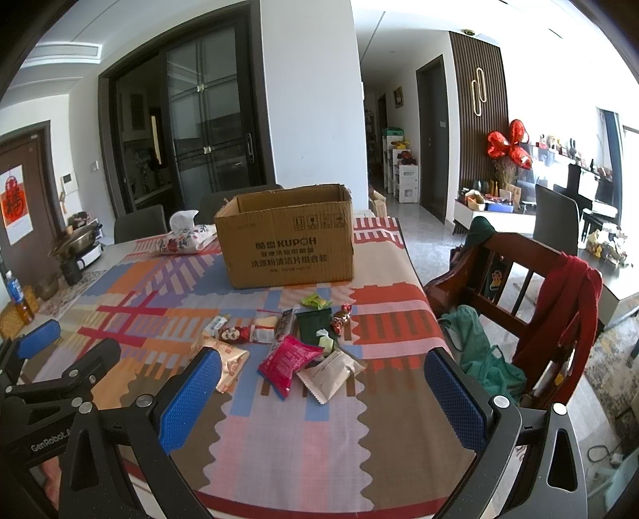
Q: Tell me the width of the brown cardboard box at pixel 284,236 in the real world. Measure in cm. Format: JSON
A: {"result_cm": 22.5}
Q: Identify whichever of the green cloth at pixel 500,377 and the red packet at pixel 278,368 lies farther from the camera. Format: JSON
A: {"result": "green cloth"}
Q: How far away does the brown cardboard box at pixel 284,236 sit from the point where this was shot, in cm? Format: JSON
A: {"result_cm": 39.4}
